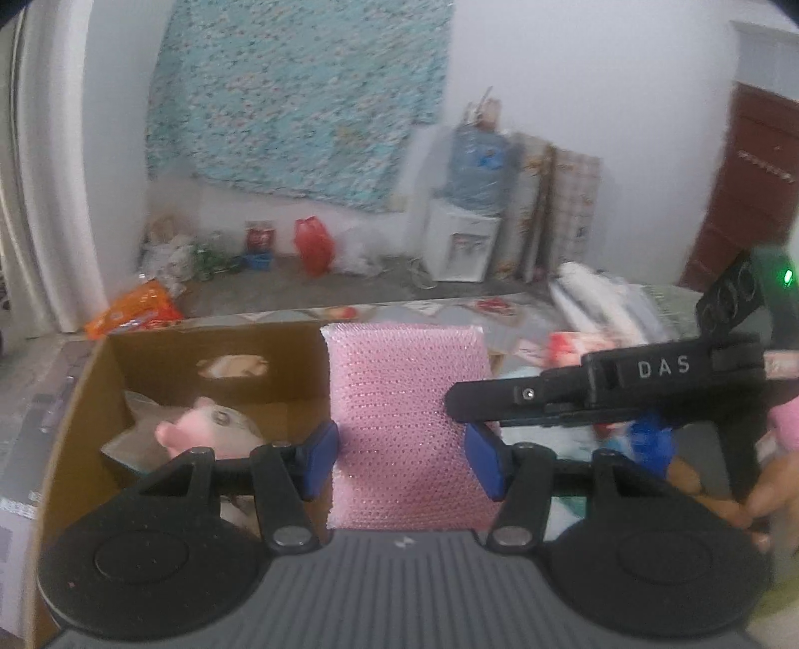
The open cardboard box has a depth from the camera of twenty-eight centimetres.
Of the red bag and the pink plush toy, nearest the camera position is the pink plush toy.
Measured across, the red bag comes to eighteen centimetres.
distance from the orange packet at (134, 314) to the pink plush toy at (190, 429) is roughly one hundred twenty-nine centimetres
